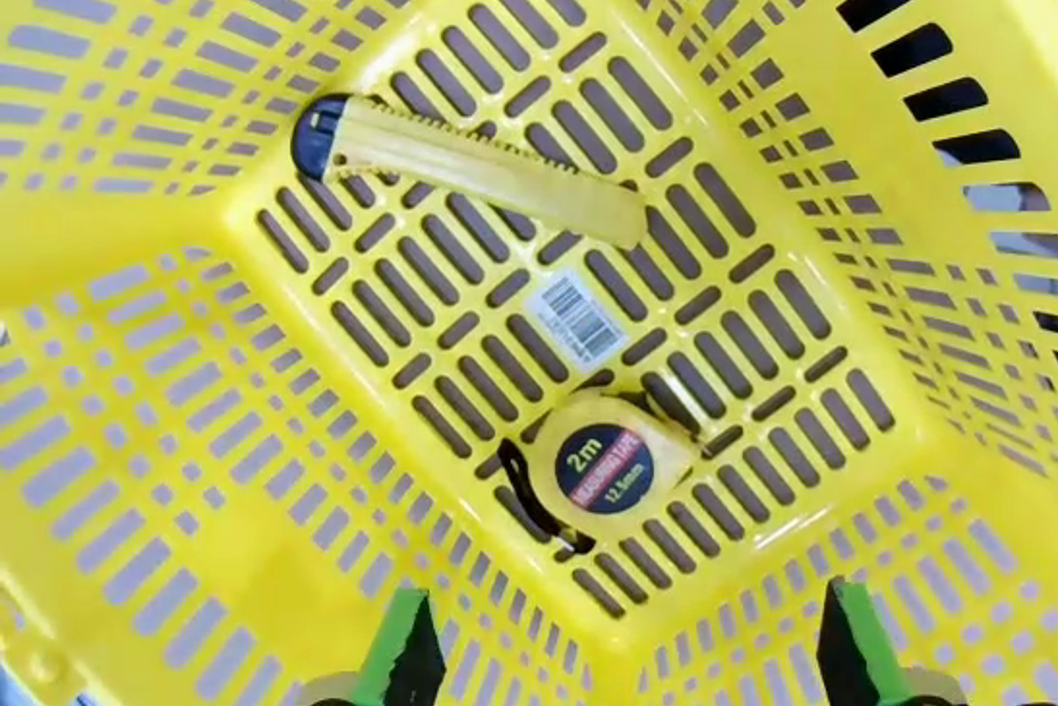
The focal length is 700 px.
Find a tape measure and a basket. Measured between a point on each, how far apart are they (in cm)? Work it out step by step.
Tape measure: pixel (608, 461), depth ~ 27.8 cm
Basket: pixel (925, 316), depth ~ 21.8 cm
Gap across the image ~ 11.9 cm
Depth gap = 27.8 - 21.8 = 6.0 cm
Total distance = sqrt(gap across the image**2 + depth gap**2) = sqrt(11.9**2 + 6.0**2) = 13.3 cm
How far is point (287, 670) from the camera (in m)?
0.180
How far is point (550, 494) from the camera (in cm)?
28.3
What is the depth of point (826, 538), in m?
0.294
